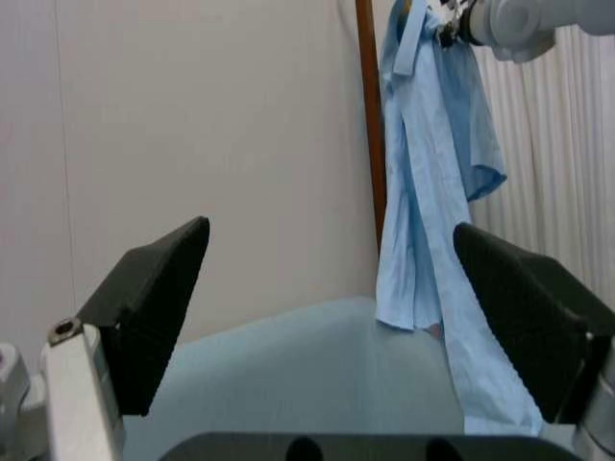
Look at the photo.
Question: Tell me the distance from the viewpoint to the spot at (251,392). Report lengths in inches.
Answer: 22.8 in

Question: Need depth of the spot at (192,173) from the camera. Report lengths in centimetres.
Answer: 63.4 cm

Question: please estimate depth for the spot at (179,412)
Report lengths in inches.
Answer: 19.8 in

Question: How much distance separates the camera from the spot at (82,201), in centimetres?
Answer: 51.5 cm

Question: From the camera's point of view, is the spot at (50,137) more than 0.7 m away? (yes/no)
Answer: no

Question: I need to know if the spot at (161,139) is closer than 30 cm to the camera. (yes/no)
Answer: no

